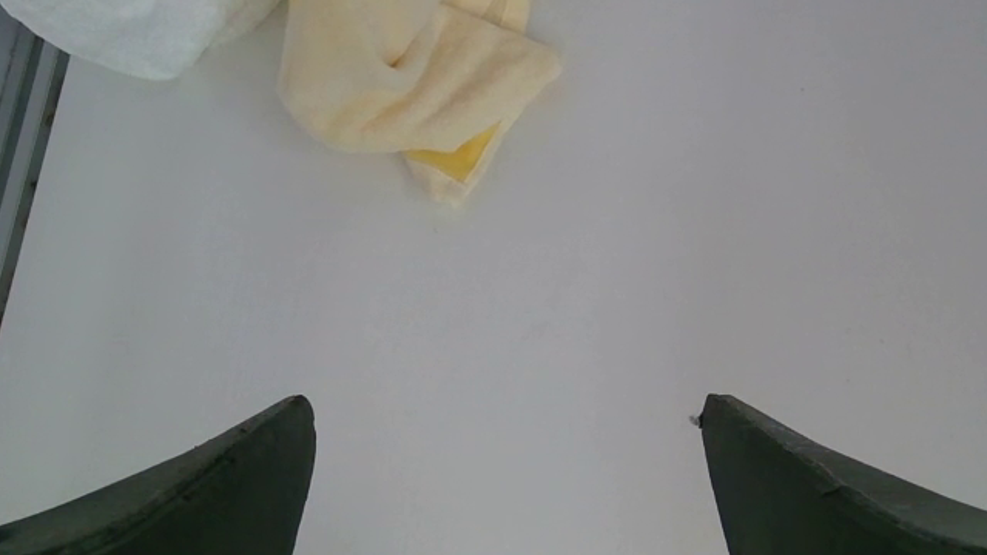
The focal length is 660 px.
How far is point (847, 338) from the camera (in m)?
0.398
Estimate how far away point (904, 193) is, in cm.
40.9
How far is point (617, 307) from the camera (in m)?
0.392
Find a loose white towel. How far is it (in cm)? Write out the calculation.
Location: (128, 6)
Opposite edges: (16, 20), (262, 20)
Size in the image = 262 − 16 = 246 px
Physical size ≈ 13.5 cm
Distance = focal length × physical size ÷ size in the image = 660 × 13.5 ÷ 246 = 36.2 cm
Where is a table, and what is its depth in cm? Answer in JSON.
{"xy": [813, 191], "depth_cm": 40.6}
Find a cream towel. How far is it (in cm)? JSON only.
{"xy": [406, 67], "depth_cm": 34.3}
